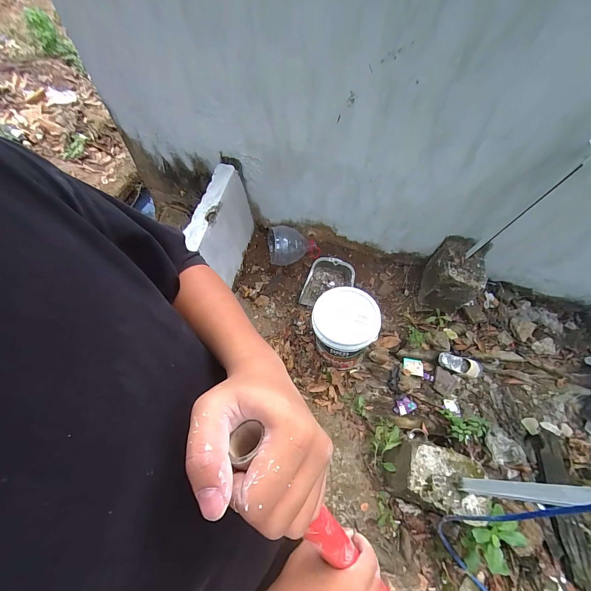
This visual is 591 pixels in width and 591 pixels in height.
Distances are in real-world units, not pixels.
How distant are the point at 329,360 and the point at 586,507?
3.214 ft

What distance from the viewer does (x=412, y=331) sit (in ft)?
5.269

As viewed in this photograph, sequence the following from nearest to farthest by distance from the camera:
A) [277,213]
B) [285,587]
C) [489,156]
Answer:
1. [285,587]
2. [489,156]
3. [277,213]

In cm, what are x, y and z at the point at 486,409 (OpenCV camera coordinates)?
(98.0, 58.6, 143.3)

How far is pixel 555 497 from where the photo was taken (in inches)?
27.40

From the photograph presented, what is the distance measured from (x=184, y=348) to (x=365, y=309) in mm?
1140

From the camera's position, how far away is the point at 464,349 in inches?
61.50

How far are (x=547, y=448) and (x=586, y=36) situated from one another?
1.589 metres

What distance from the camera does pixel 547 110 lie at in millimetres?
941

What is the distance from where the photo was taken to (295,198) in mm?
1639

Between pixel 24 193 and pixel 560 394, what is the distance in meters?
2.087

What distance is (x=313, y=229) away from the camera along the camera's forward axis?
5.944 ft

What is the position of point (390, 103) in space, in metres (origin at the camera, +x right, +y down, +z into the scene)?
(0.352, -0.714, 1.037)

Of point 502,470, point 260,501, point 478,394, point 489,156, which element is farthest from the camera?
point 478,394

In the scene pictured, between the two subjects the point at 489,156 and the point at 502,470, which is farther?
the point at 502,470

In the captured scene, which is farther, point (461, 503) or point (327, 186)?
point (327, 186)

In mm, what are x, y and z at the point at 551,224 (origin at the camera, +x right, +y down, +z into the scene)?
(1190, -332, 1301)

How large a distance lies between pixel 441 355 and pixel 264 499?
5.251ft

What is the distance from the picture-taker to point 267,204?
1.739m

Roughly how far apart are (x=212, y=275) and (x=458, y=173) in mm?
1279

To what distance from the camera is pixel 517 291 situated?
1.678 m

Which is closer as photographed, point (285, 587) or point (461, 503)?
point (285, 587)

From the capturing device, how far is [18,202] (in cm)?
17.9
